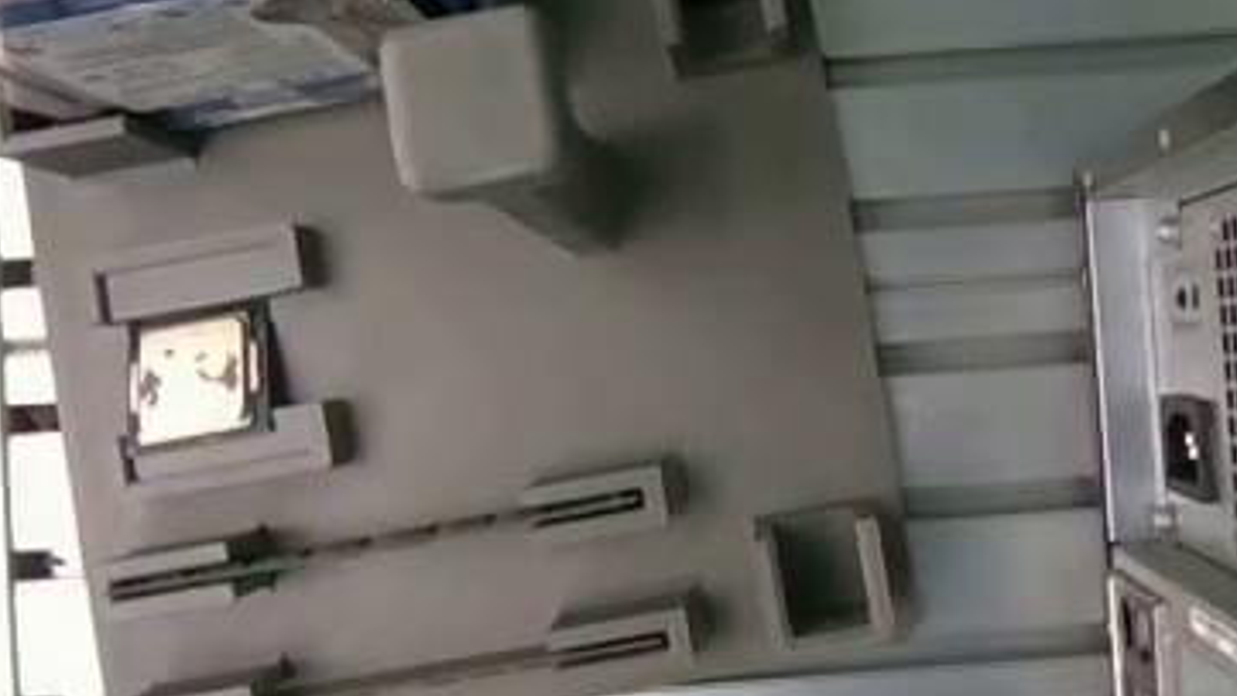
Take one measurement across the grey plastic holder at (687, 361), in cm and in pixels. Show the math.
Real size: about 21.7 cm
Edge pixels: (60, 398), (858, 265)
Apparent size = sqrt((858 - 60)^2 + (398 - 265)^2) = 809 px
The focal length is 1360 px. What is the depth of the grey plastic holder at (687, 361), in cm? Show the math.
Distance = focal length * real size / apparent size = 1360 * 21.7 / 809 = 36.5 cm
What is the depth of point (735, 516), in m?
0.36
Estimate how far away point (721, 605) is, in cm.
36.1
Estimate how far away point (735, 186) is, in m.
0.37
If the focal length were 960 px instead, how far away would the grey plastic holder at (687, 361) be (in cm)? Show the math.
Distance = focal length * real size / apparent size = 960 * 21.7 / 809 = 25.8 cm
